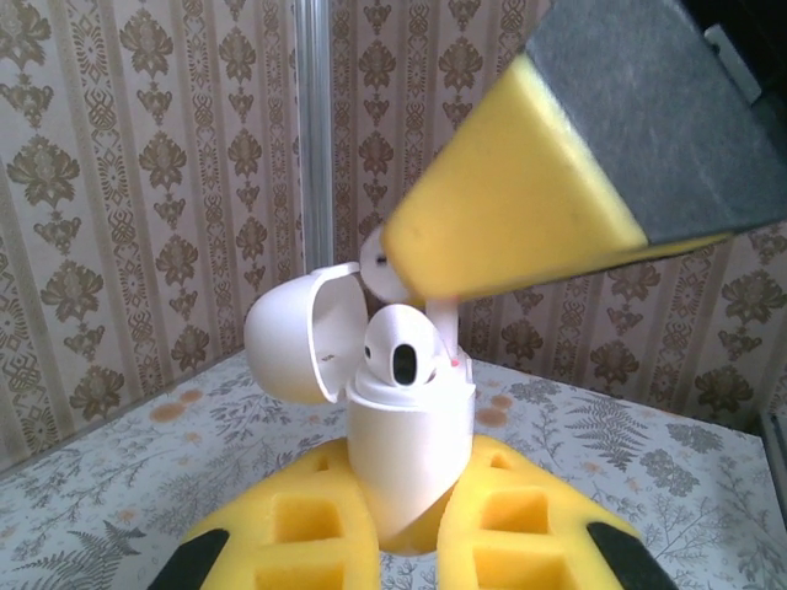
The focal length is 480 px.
The camera's distance to the lid comes out to 2.7 inches.
From the image, the width of the earbud seen at column 406, row 350 is estimated at 0.5 inches.
